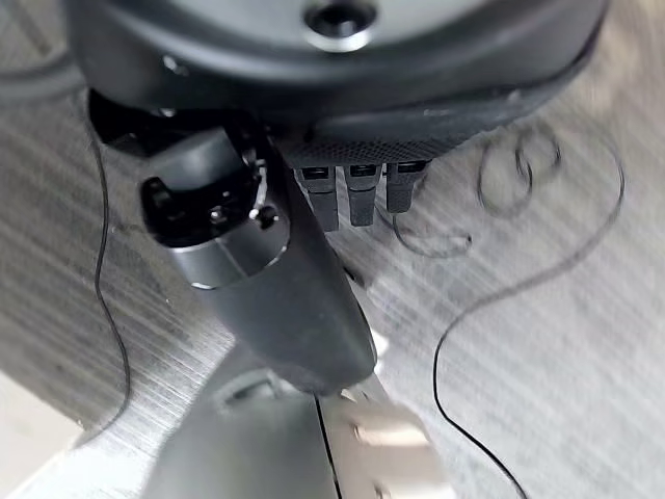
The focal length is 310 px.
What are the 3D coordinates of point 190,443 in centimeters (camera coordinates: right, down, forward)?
(-7.1, 9.3, 16.0)

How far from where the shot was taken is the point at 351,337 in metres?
0.113

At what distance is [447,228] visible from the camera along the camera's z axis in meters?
0.634

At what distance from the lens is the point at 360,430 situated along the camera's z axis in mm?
156

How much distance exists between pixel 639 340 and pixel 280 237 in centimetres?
96.2

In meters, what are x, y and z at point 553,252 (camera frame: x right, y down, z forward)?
(0.462, -0.016, 0.655)

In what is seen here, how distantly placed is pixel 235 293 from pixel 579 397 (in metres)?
0.908

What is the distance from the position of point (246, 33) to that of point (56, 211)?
759mm

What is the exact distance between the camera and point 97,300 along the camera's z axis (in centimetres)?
62.1

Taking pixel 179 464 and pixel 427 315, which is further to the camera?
pixel 427 315

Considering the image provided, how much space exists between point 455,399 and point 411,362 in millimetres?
131

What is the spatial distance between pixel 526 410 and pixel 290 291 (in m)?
0.827

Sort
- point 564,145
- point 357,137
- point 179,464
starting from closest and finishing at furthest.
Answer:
point 357,137 → point 179,464 → point 564,145

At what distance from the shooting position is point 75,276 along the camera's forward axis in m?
0.616

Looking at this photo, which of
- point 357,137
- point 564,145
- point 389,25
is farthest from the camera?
point 564,145

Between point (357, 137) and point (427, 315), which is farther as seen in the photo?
point (427, 315)

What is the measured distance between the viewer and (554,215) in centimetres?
64.5

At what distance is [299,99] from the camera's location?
0.164 ft

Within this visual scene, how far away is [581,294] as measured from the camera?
671mm

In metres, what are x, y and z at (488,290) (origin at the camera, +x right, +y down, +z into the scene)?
(0.329, 0.064, 0.655)

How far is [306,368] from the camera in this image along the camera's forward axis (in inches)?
4.32

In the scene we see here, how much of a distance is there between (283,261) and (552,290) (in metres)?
0.766

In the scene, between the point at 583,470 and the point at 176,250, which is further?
the point at 583,470
